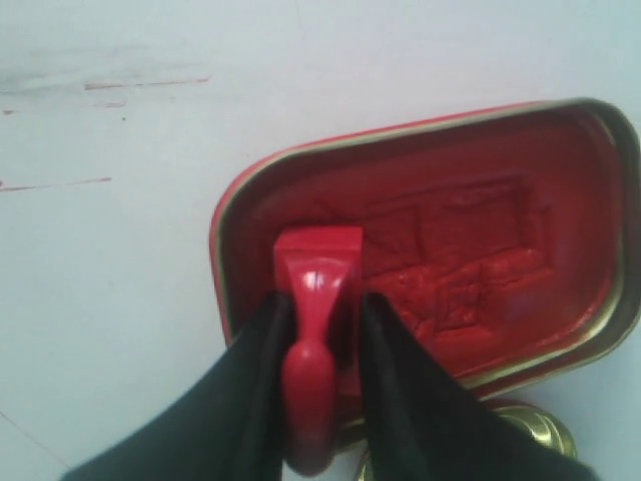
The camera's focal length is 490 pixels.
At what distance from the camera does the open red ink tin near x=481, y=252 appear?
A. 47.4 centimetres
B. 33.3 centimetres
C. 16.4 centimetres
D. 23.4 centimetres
C
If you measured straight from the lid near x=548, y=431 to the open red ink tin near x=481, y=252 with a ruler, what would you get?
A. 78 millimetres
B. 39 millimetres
A
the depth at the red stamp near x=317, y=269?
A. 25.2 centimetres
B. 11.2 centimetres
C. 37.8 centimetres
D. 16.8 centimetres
B
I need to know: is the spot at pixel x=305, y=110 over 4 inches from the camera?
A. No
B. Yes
B
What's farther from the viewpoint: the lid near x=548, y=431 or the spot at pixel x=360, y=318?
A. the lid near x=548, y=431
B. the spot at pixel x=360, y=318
A
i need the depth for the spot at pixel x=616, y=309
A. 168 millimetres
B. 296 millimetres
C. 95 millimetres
A
